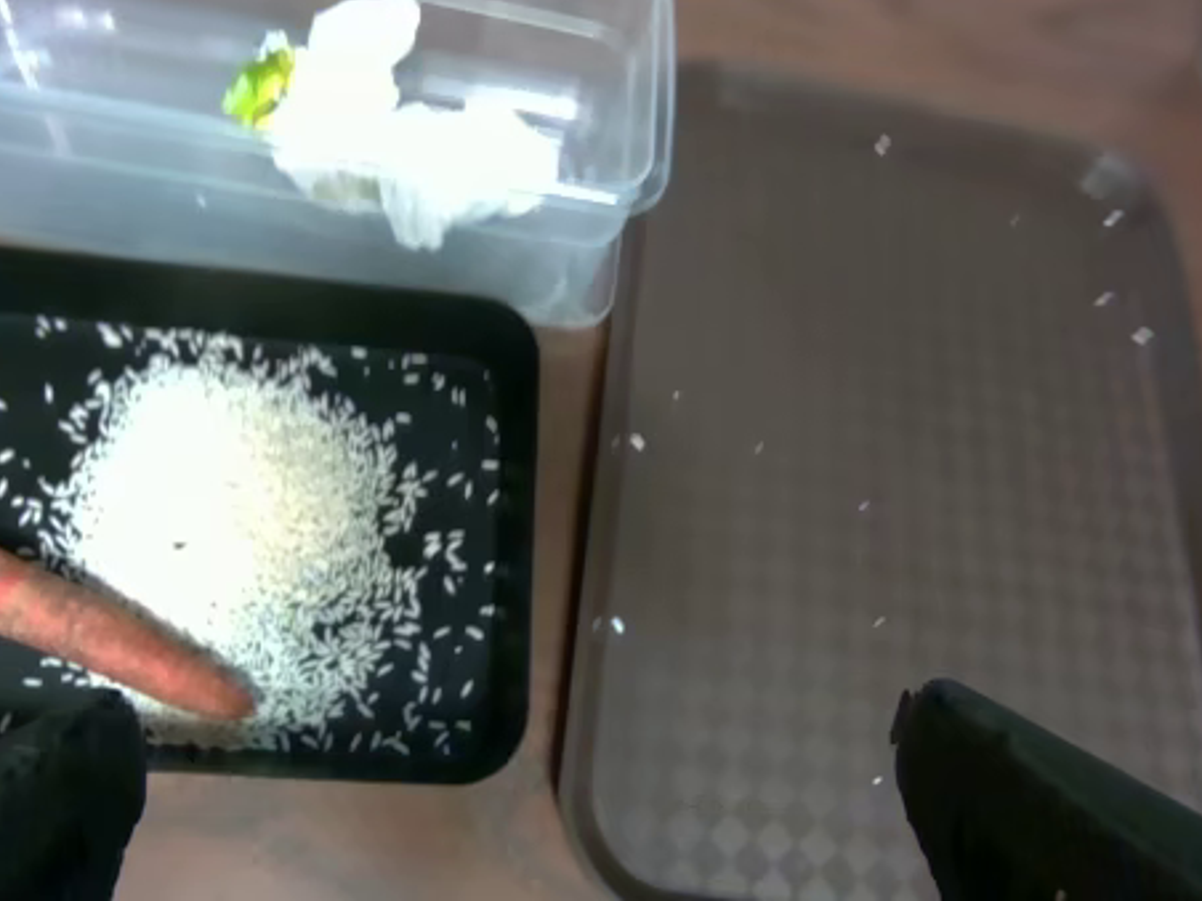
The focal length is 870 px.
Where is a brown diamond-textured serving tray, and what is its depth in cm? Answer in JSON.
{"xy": [908, 506], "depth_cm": 39.0}
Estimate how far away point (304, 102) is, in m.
0.37
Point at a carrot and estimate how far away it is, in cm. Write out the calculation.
Location: (3, 594)
Edge pixels: (76, 663), (106, 595)
Size in the image = √((106 - 76)² + (663 - 595)²) = 74 px
True size ≈ 2.5 cm
Distance from the camera = focal length × true size / size in the image = 870 × 2.5 / 74 = 29.4 cm
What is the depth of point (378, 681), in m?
0.33
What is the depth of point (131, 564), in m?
0.33
